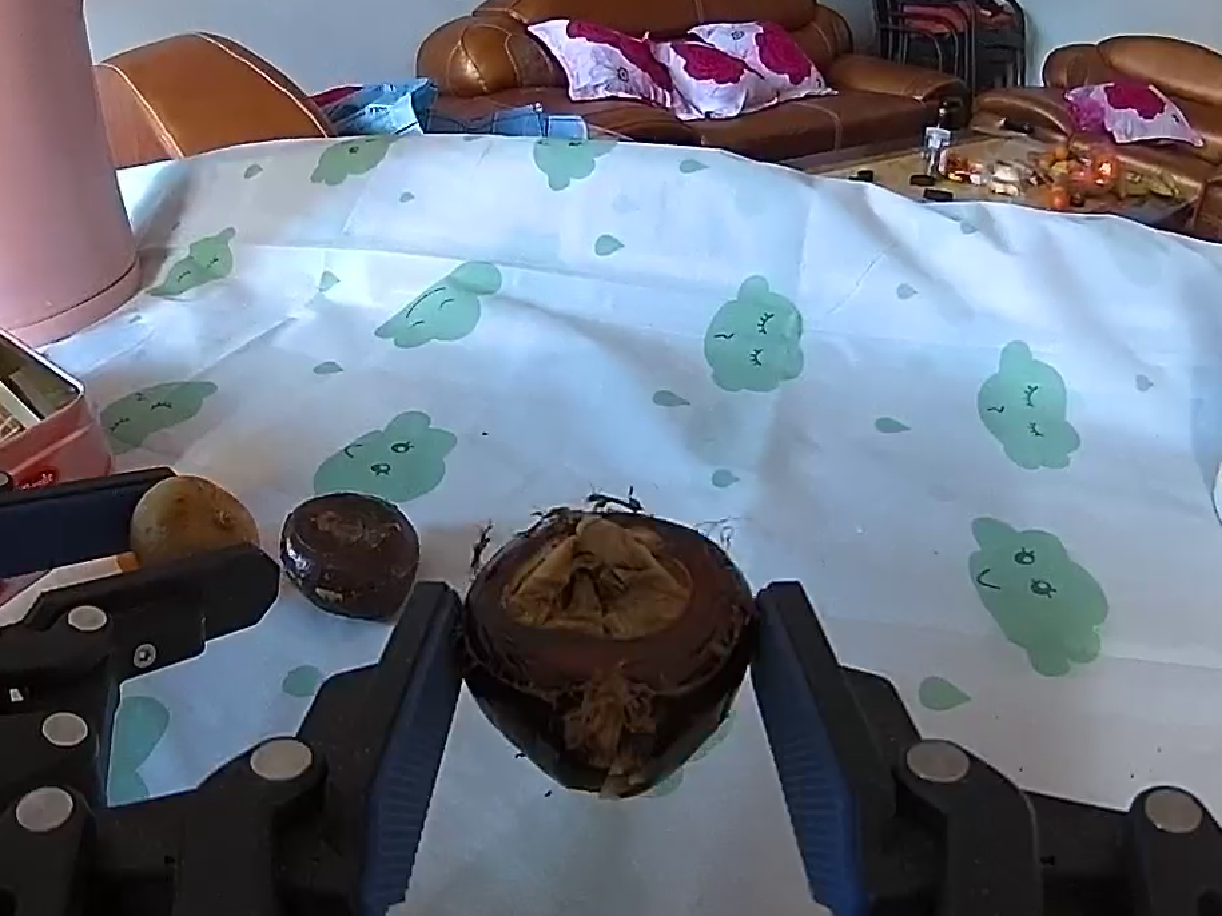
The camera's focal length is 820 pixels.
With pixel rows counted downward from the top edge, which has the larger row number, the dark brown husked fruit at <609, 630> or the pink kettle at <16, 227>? the dark brown husked fruit
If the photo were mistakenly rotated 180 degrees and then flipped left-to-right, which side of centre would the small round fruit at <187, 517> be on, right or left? left
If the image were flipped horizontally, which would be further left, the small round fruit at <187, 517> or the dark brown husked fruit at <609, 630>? the dark brown husked fruit
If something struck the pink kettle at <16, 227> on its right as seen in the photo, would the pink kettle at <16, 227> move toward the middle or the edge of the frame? the edge
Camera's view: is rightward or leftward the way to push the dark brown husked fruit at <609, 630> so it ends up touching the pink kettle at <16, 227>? leftward
